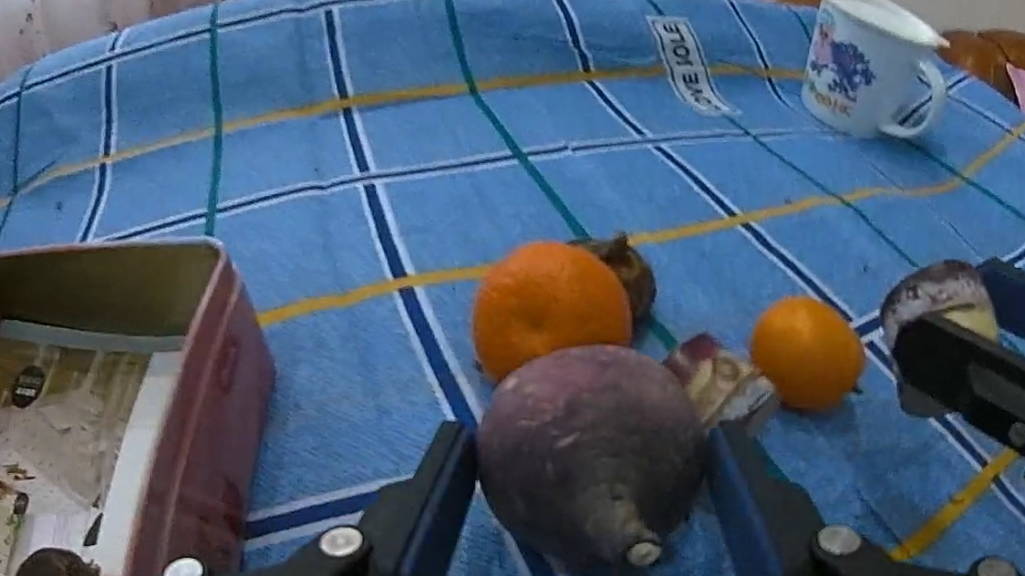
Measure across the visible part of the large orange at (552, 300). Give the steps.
Actual size ≈ 4.3 cm
Edges: (473, 323), (620, 282)
Size in the image = √((620 − 473)² + (323 − 282)²) = 153 px
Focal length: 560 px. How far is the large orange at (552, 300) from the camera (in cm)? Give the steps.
Depth = focal length × actual size / size in the image = 560 × 4.3 / 153 = 15.7 cm
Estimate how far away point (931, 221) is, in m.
0.291
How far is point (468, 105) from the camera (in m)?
0.304
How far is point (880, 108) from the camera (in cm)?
35.4
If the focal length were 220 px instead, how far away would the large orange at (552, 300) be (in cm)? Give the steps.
Depth = focal length × actual size / size in the image = 220 × 4.3 / 153 = 6.2 cm
